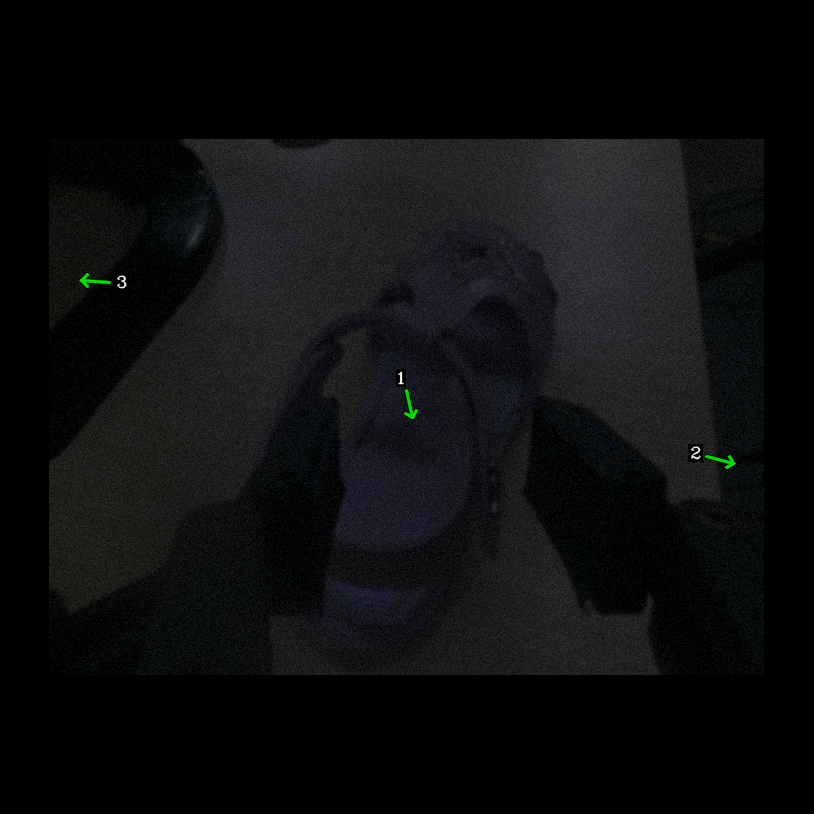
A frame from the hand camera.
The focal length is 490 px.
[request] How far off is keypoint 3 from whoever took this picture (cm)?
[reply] 25.5 cm
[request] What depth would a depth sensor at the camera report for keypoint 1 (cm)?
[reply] 17.1 cm
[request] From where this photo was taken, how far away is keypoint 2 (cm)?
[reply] 97.4 cm
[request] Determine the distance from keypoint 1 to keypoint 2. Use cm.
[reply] 103.6 cm
